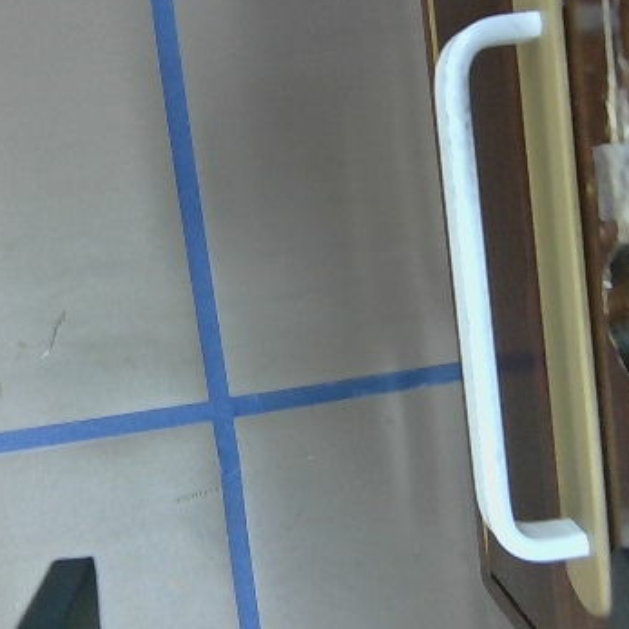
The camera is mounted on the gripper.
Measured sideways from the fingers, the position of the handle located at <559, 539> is seven centimetres to the right.
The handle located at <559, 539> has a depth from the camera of twenty-six centimetres.
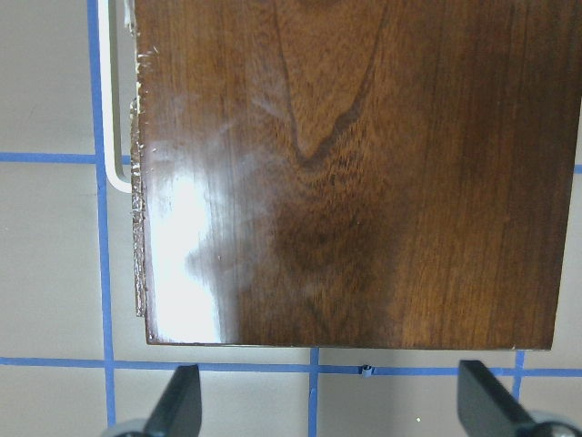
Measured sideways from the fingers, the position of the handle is fourteen centimetres to the left.
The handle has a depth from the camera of thirty centimetres.
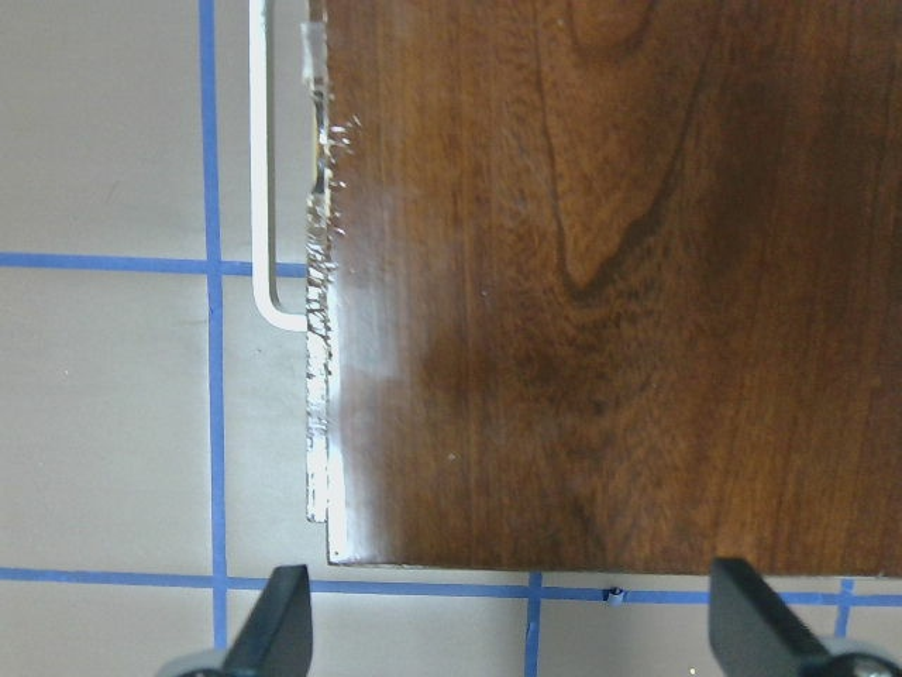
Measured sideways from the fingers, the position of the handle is ten centimetres to the left.
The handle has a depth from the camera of thirty-one centimetres.
